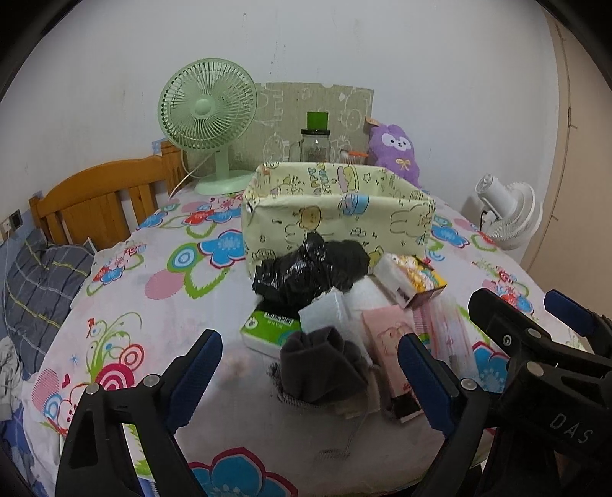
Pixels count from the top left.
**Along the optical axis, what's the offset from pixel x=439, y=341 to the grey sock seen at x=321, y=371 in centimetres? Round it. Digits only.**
-6

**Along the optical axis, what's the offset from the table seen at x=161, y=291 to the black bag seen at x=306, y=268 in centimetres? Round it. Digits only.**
-5

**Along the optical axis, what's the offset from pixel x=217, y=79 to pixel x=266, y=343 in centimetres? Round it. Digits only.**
-15

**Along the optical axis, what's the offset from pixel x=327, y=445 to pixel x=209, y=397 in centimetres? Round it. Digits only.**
2

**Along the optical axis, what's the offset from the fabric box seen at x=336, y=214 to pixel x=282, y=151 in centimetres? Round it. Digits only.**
42

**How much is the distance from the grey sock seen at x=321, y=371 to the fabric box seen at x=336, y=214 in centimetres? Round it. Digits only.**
14

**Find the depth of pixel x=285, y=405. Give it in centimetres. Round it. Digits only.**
14

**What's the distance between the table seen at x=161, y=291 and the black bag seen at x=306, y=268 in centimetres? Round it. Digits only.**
18

